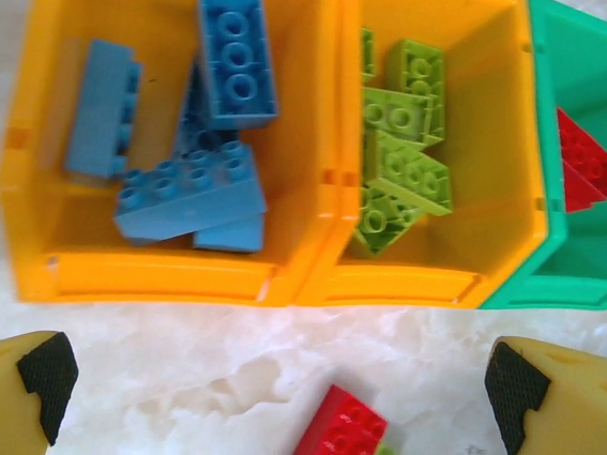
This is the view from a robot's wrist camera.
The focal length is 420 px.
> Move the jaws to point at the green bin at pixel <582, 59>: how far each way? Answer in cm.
right by 20.8, up by 3.4
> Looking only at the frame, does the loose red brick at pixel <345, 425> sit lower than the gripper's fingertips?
yes
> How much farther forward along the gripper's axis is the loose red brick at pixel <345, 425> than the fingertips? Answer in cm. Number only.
7.8
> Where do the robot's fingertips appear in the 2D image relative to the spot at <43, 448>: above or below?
above
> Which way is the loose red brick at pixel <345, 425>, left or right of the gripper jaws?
right
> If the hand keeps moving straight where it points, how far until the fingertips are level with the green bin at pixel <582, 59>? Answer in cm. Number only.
23.1
